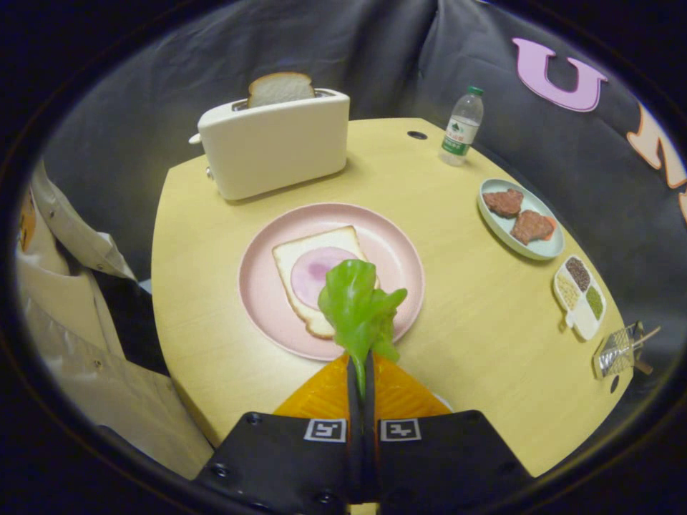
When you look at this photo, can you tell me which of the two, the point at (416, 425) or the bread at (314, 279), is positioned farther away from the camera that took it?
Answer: the bread at (314, 279)
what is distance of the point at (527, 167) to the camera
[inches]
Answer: 17.4 inches
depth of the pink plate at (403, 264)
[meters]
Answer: 0.274 meters
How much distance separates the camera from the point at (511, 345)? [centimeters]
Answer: 23.2 centimeters
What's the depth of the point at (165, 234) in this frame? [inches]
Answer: 12.2 inches
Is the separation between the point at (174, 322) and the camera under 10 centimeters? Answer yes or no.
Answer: no
